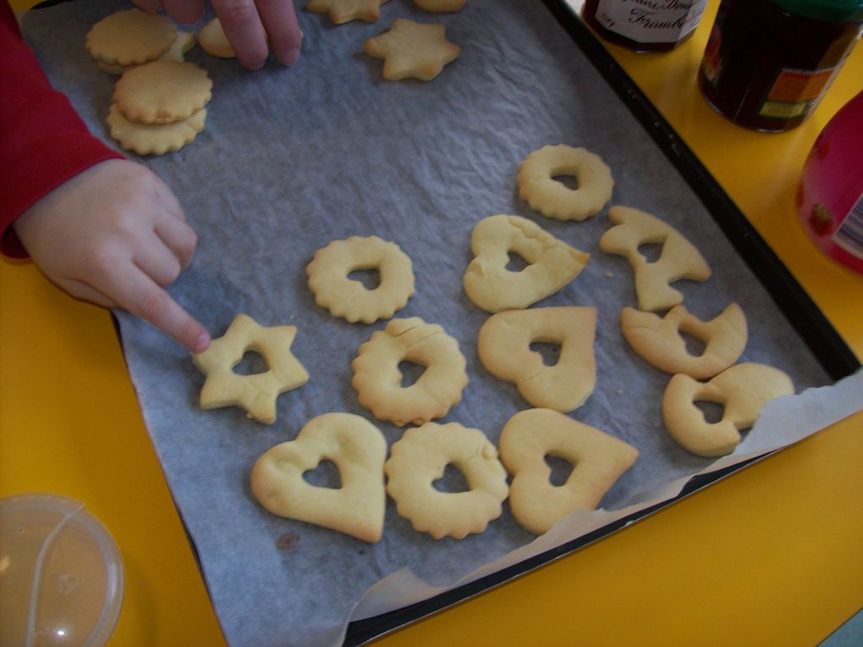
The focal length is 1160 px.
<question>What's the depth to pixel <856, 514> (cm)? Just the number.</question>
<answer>48.4</answer>
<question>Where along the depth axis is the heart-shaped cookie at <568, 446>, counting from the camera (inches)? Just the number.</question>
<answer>19.4</answer>
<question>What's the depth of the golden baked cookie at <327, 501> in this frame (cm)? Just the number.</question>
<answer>47.6</answer>
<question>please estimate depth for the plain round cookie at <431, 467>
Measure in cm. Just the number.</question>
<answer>48.7</answer>
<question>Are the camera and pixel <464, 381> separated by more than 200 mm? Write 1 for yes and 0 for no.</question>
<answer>1</answer>
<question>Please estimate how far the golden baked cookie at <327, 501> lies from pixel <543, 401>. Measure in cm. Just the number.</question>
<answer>10.4</answer>
